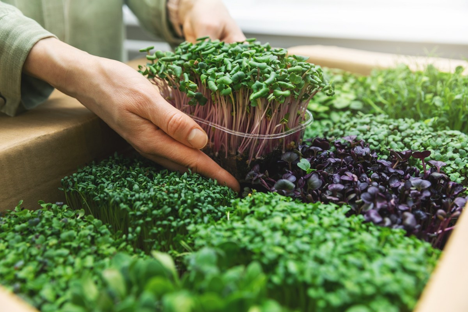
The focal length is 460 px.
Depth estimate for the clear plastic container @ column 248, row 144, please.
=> 38.5 cm
